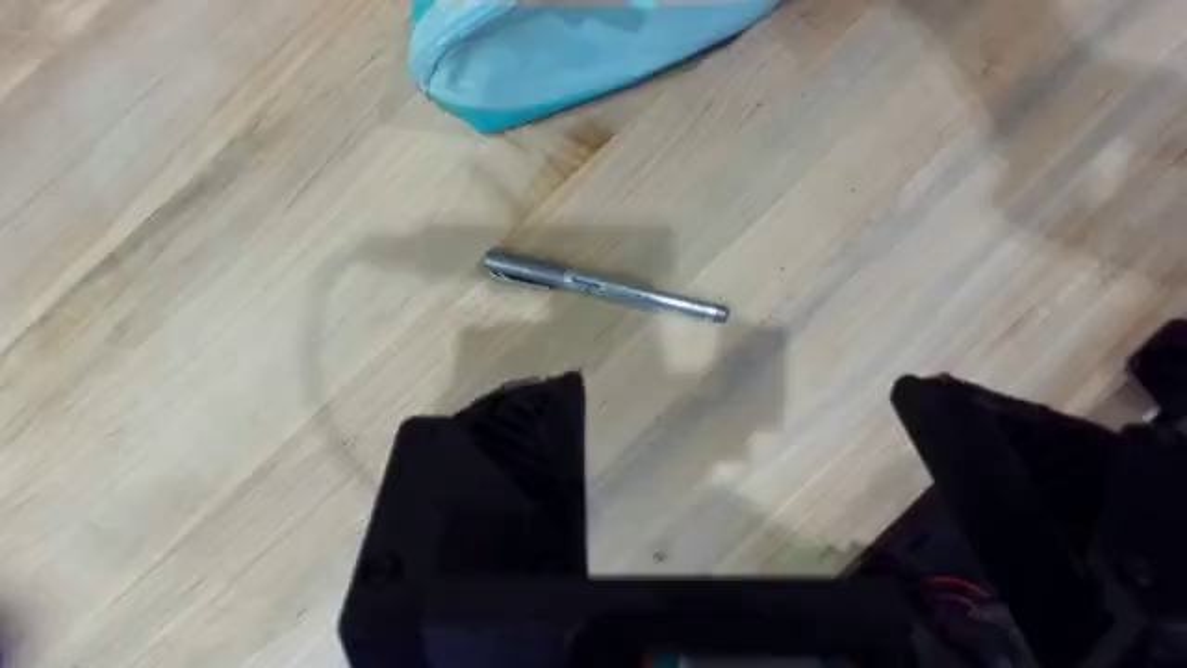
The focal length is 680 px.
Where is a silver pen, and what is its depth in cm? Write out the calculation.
Position in the image: (603, 288)
Edges: (482, 260), (730, 316)
Size in the image = √((730 − 482)² + (316 − 260)²) = 254 px
True size ≈ 14.4 cm
Depth = focal length × true size ÷ size in the image = 680 × 14.4 ÷ 254 = 38.6 cm
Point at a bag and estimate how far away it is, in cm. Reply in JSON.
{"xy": [557, 56], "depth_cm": 32.6}
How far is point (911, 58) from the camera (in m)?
0.396
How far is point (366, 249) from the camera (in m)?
0.375
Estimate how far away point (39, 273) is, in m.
0.361
